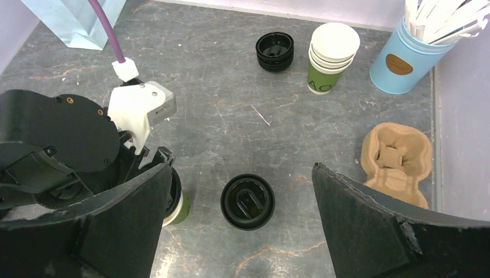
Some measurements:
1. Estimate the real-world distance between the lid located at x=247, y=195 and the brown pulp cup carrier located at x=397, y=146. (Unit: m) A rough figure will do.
0.31m.
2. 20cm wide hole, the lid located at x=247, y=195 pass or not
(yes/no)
Yes.
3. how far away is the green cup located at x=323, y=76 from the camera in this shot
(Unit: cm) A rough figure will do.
52cm.
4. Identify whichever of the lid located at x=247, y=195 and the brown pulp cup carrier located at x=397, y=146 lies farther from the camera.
The brown pulp cup carrier.
